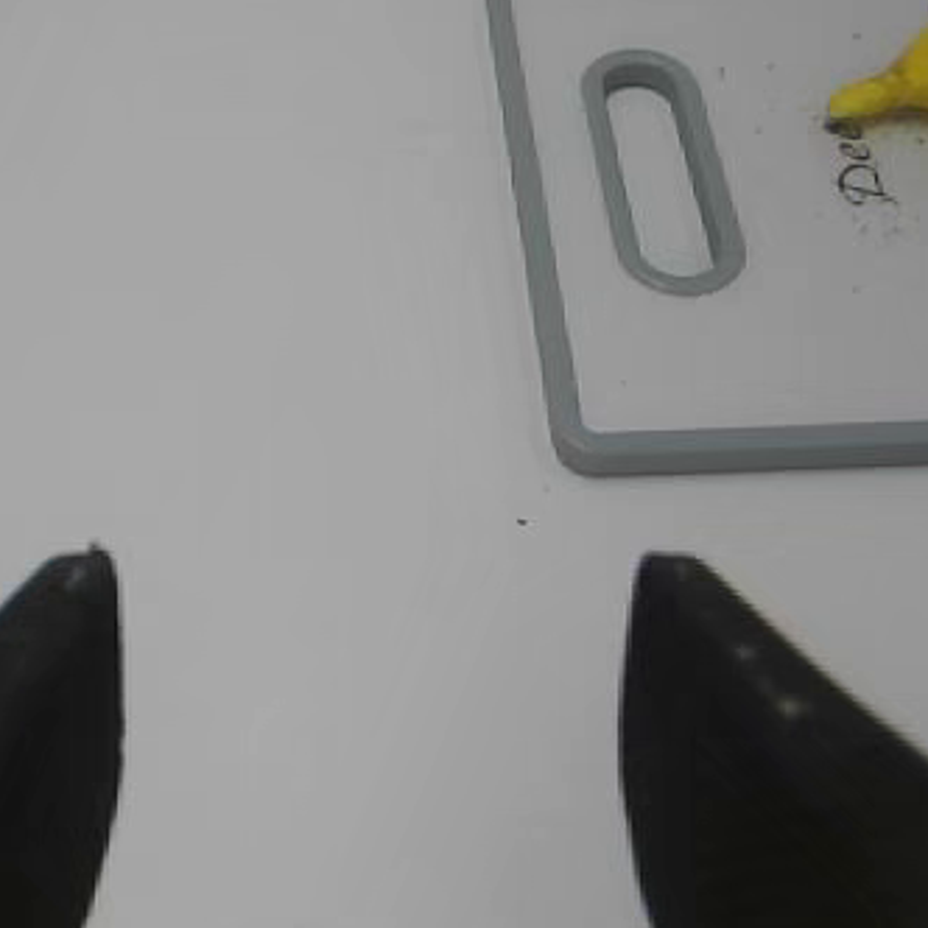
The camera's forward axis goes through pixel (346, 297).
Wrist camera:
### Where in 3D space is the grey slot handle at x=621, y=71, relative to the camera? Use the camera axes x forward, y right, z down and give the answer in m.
(0.488, 0.098, -0.080)

